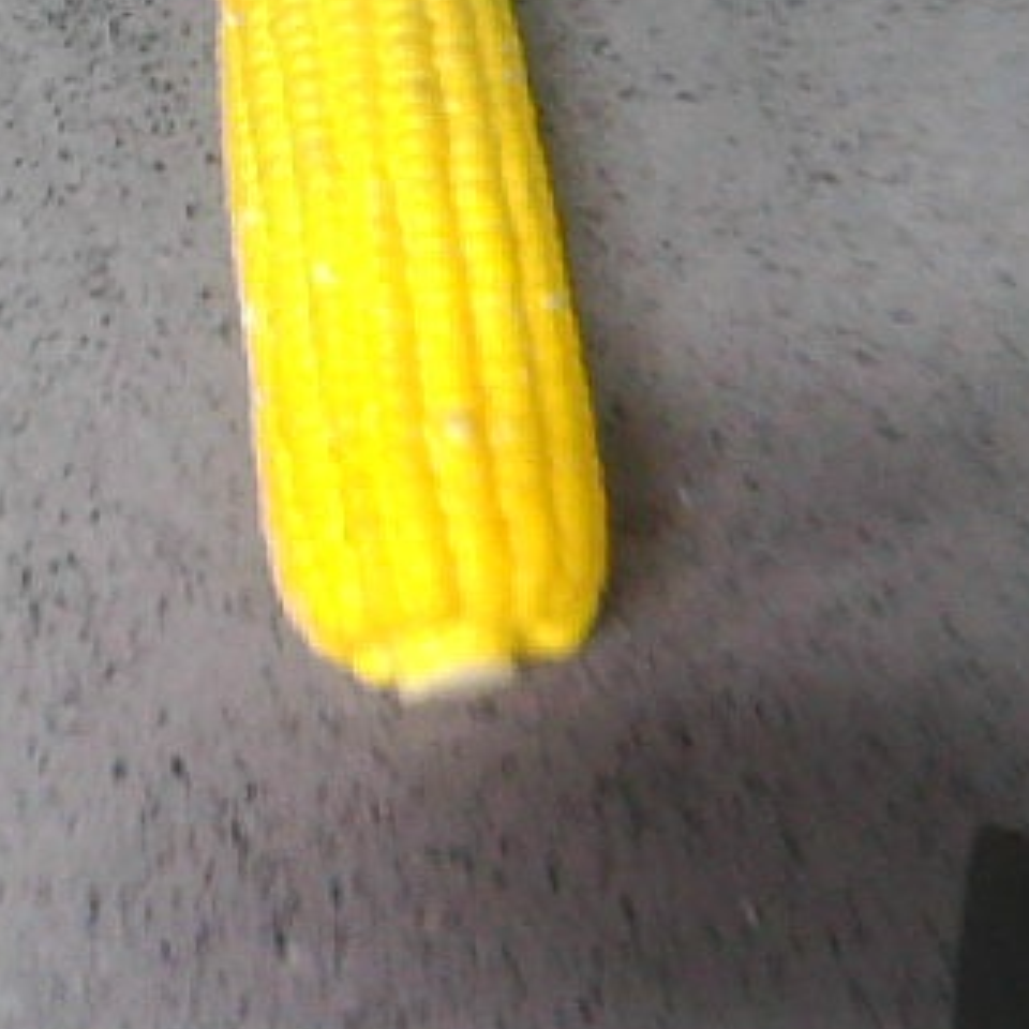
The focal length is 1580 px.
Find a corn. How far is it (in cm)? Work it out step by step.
Position in the image: (409, 329)
Endpoints: (240, 279), (560, 244)
Size in pixels = √((560 - 240)² + (279 - 244)²) = 322 px
Physical size ≈ 4.7 cm
Depth = focal length × physical size / size in pixels = 1580 × 4.7 / 322 = 23.1 cm
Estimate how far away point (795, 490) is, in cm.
26.2
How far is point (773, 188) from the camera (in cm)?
27.4
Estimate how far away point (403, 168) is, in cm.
22.3
